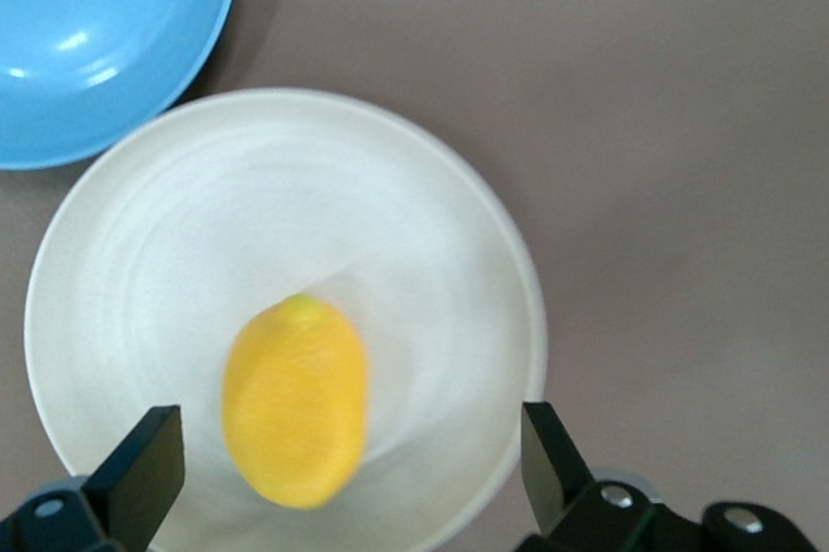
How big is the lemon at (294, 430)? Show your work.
Actual size ≈ 8.1 cm
Endpoints: (294, 296), (294, 508)
Apparent size = 508 − 296 = 212 px
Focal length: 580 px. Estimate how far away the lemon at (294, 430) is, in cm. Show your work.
Depth = focal length × actual size / apparent size = 580 × 8.1 / 212 = 22.2 cm
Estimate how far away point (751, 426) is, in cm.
28.0
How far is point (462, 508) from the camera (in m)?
0.252
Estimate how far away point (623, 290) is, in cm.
27.7
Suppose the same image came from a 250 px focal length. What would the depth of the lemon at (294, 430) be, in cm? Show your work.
Depth = focal length × actual size / apparent size = 250 × 8.1 / 212 = 9.6 cm
